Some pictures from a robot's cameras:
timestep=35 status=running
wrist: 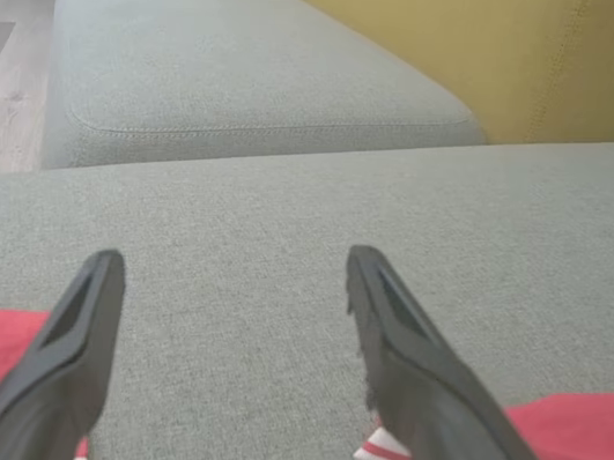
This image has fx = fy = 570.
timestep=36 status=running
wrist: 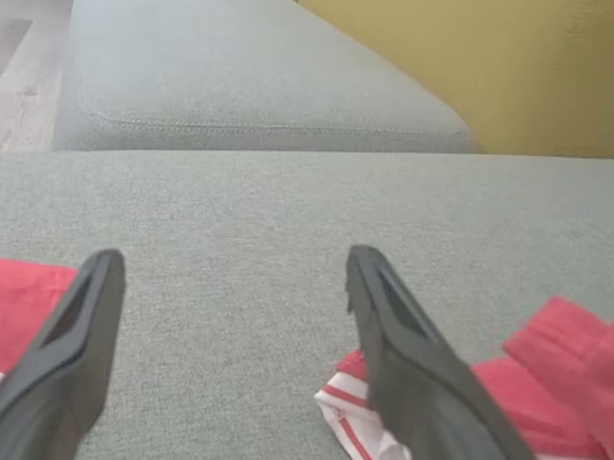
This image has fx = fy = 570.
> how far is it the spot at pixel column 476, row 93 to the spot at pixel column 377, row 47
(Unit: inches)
13.4 in
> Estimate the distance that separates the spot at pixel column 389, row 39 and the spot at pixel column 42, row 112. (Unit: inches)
36.6 in
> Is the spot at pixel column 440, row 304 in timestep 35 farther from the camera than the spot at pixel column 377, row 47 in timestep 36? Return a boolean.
false
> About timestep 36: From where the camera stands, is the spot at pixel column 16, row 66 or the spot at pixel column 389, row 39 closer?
the spot at pixel column 389, row 39
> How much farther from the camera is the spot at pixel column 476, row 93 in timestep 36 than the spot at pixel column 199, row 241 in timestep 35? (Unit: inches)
19.7 in
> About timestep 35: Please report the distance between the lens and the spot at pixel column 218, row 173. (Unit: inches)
17.6 in
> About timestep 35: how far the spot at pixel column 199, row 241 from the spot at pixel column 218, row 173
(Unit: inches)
4.3 in
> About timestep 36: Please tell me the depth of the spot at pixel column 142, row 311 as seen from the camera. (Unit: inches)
11.7 in
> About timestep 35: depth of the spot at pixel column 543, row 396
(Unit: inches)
11.3 in
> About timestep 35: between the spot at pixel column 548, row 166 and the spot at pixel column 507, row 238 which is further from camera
the spot at pixel column 548, row 166
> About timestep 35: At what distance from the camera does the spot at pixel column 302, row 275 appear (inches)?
13.1 in
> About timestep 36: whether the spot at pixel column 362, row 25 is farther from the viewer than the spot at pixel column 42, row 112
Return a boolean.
false
